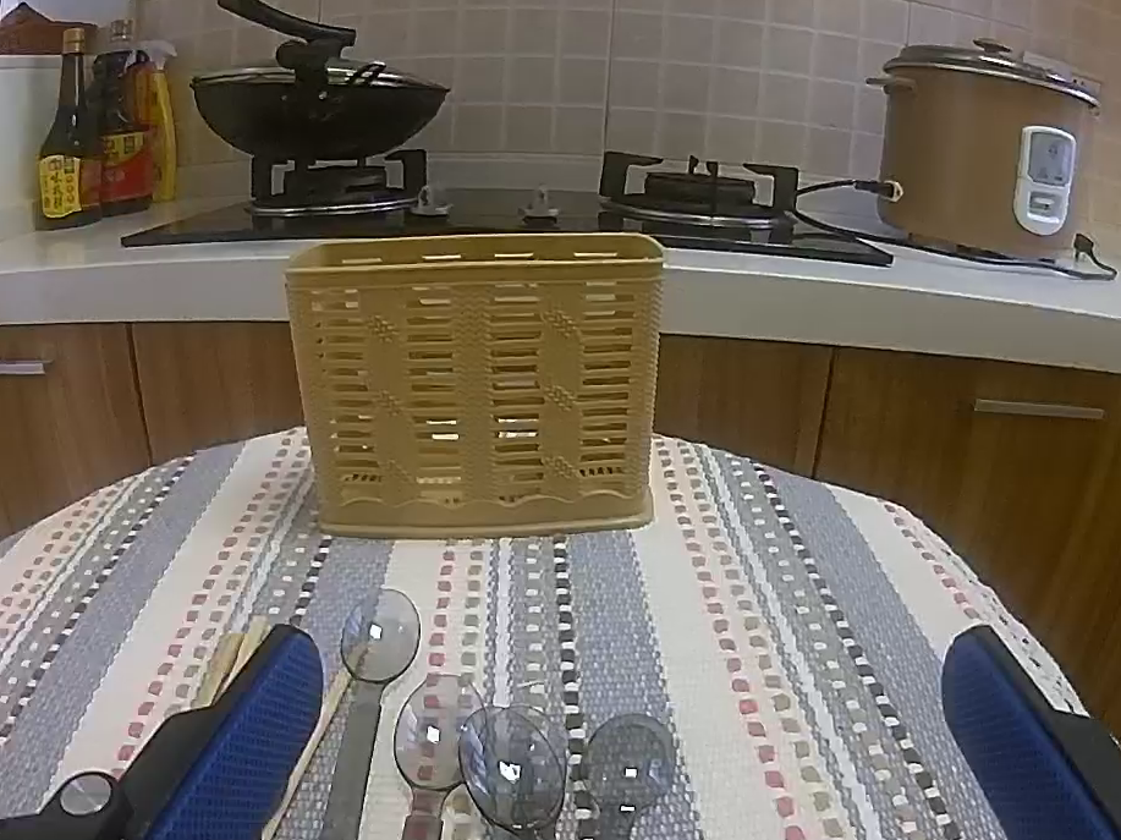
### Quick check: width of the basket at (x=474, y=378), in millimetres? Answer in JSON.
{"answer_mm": 176}

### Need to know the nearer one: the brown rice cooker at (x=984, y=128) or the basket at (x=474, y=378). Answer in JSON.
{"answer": "basket"}

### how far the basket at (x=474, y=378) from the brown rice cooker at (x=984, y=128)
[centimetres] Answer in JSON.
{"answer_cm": 66.7}

